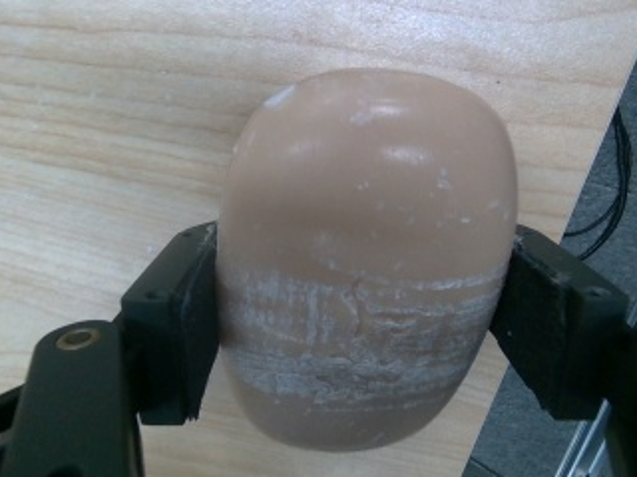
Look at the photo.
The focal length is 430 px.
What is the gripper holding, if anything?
a rounded tan object, like a bar of soap

If I'm looking through this camera, how far away is the rounded tan soap bar seen at x=367, y=247? (Unit: cm) A rough figure will do. Use a full sentence.
Along the camera's viewing axis, the rounded tan soap bar seen at x=367, y=247 is 7 cm out.

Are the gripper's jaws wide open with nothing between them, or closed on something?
closed on something

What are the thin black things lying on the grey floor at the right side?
cables

Camera distance of the surface at x=363, y=255? (Unit: cm) A rough figure will do. Tell me briefly.
The camera depth at the surface at x=363, y=255 is 7 cm.

Determine whether the surface at x=582, y=362 is positioned at a distance of less than 14 cm from the camera. Write 1 for yes and 0 for no.
1

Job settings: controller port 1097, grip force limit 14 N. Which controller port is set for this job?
port 1097

how far away is the surface at x=124, y=177 from the rounded tan soap bar seen at x=367, y=247
(Unit: cm) A rough figure will do. Reply in plain English.
Straight-line distance, the rounded tan soap bar seen at x=367, y=247 to the surface at x=124, y=177: 7 cm.

